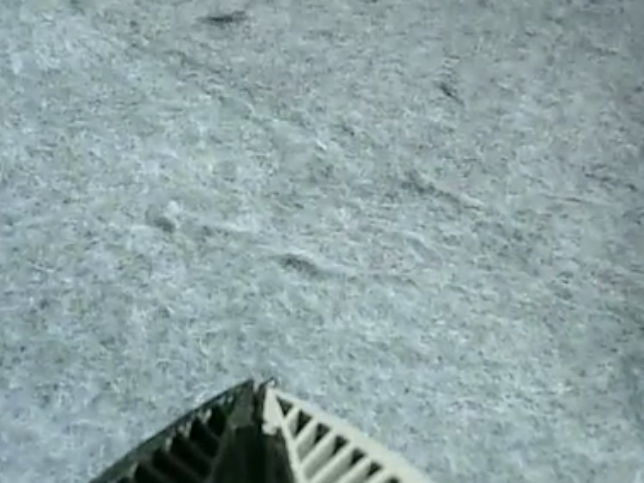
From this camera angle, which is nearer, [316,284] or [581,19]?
[316,284]

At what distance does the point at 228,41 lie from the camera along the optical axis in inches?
8.87

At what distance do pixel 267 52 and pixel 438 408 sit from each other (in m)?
0.11

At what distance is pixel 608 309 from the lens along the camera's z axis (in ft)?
0.66

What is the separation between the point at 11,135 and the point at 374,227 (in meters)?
0.10

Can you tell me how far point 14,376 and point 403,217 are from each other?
0.10 meters

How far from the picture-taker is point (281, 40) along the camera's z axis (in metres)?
0.23

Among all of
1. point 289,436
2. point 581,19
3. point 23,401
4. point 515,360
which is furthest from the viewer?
point 581,19

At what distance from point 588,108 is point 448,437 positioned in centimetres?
11.3

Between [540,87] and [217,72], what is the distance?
96 millimetres

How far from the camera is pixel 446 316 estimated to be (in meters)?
0.19

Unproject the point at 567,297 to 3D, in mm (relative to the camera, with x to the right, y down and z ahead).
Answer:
(64, 15, 201)

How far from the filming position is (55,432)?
0.542ft

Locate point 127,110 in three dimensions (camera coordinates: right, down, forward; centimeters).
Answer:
(-5.2, -3.5, 20.9)

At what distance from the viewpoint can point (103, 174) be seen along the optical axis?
198 mm

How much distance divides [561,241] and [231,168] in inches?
3.56

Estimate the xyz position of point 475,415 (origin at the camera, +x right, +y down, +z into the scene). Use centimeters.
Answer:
(3.6, 4.1, 18.2)

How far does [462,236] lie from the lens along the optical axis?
206 millimetres

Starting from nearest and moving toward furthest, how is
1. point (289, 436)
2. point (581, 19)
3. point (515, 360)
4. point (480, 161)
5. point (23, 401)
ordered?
1. point (289, 436)
2. point (23, 401)
3. point (515, 360)
4. point (480, 161)
5. point (581, 19)

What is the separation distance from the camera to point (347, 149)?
0.21 metres

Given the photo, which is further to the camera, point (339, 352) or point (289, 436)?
point (339, 352)

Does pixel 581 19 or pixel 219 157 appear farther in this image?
pixel 581 19

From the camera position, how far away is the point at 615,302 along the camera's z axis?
0.20m
